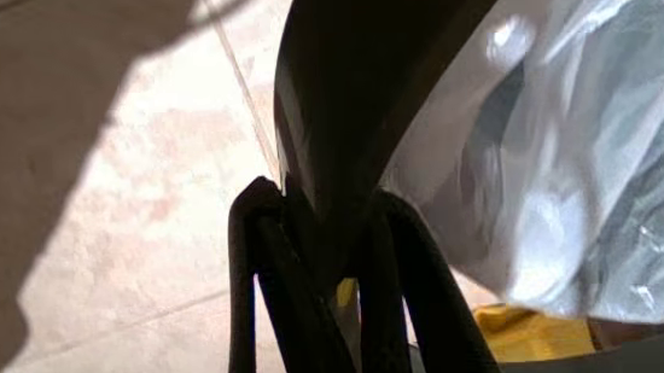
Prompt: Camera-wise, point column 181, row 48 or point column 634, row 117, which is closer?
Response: Point column 634, row 117

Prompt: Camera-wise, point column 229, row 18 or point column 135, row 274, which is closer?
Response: Point column 229, row 18

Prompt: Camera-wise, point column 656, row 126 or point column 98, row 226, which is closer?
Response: Point column 656, row 126

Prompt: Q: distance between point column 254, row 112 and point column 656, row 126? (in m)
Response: 0.341 m

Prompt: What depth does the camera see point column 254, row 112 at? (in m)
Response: 0.508 m

